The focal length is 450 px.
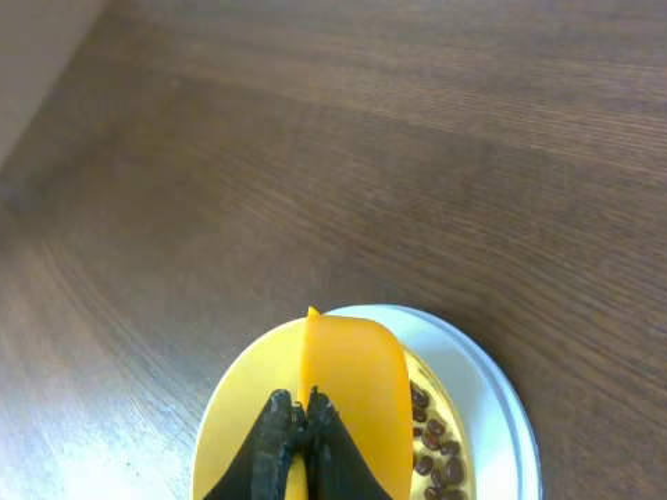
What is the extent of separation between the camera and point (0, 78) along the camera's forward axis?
0.68 m

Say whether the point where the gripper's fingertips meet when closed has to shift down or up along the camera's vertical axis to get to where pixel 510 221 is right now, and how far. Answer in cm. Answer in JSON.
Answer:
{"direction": "up", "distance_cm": 5.0}

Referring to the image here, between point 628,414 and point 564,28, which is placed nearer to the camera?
point 628,414

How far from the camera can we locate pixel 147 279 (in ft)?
1.30

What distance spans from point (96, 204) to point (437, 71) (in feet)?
1.30

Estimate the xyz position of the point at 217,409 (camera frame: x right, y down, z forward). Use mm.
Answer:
(-52, 71, 198)

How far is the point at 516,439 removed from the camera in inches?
7.33

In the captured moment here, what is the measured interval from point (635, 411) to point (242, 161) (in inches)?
12.58

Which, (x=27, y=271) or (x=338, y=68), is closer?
(x=338, y=68)

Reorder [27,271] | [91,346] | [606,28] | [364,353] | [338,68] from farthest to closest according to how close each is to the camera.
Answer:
[27,271] → [91,346] → [338,68] → [606,28] → [364,353]

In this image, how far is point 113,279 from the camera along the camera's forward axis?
1.395ft

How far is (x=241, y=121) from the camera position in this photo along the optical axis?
416mm

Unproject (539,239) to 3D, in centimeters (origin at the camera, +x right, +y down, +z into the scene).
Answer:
(10.6, -0.5, 24.0)

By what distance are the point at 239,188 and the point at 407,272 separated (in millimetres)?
177

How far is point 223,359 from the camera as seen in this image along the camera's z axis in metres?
0.32

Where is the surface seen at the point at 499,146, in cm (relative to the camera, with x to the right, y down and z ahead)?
(9.7, -6.1, 27.2)

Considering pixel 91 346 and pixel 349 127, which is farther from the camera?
pixel 91 346

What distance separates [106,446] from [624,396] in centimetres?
35.0

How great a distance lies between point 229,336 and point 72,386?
7.50 inches

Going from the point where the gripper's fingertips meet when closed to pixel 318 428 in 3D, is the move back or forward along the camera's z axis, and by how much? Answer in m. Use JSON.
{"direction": "back", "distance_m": 0.020}

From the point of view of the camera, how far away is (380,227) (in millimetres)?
293

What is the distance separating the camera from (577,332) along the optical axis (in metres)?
0.22

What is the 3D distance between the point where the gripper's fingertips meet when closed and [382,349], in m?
0.04

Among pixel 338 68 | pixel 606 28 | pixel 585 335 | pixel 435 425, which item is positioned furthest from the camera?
pixel 338 68

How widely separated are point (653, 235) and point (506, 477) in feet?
0.43

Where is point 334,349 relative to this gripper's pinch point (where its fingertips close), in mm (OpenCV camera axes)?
(6, -9, 25)

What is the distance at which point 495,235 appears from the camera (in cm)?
25.3
